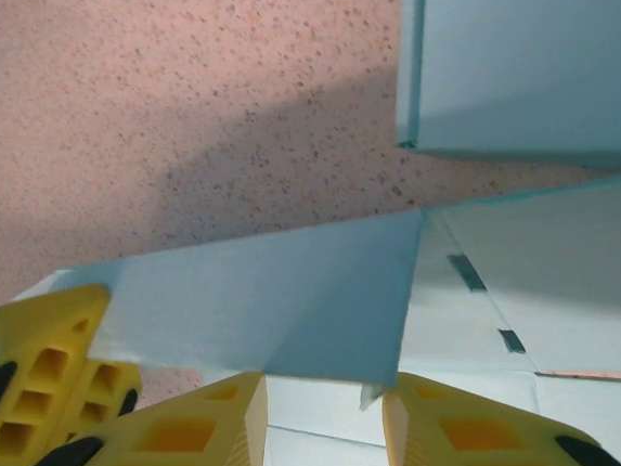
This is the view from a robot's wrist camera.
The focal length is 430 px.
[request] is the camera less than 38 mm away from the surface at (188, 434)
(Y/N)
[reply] N
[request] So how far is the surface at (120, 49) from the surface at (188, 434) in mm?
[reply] 285 mm
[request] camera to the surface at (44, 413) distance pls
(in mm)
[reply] 138 mm
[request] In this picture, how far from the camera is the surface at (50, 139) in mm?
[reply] 359 mm
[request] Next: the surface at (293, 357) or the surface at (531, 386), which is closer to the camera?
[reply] the surface at (293, 357)
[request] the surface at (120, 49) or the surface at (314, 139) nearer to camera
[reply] the surface at (314, 139)
